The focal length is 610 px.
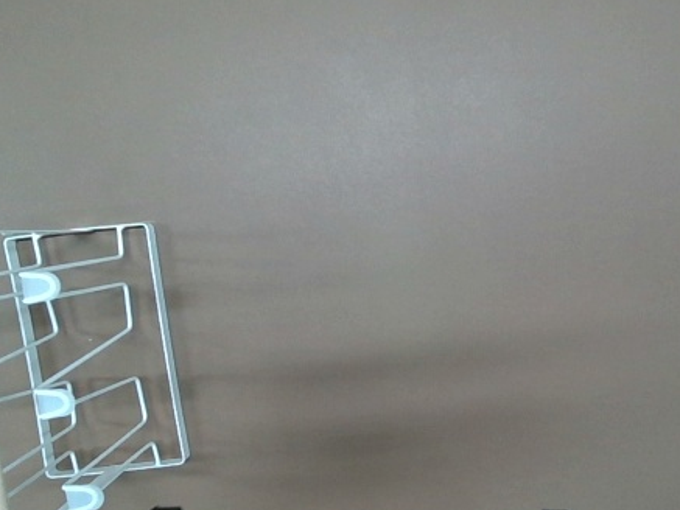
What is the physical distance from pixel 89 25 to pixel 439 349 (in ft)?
1.384

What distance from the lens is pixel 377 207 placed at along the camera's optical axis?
0.546 m

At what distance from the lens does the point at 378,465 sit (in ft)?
1.846

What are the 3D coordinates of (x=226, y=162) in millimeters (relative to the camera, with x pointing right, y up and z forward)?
(-100, 82, 557)

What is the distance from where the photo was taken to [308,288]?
558 millimetres

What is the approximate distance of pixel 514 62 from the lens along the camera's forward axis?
1.725ft

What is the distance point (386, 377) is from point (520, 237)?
0.178 m

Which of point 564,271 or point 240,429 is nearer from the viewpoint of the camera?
point 564,271

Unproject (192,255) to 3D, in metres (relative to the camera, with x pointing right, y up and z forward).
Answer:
(-0.133, -0.002, 0.566)

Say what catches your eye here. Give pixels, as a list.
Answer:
- rack [72, 378]

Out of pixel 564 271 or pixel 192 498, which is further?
pixel 192 498

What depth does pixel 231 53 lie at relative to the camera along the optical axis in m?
0.550

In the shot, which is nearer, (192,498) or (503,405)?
(503,405)

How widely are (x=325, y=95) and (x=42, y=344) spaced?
1.146 ft

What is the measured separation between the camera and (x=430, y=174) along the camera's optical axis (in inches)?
21.25

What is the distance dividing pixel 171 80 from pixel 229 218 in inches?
5.12

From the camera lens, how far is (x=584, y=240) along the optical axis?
53.0 cm

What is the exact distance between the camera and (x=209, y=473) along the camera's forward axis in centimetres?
58.0
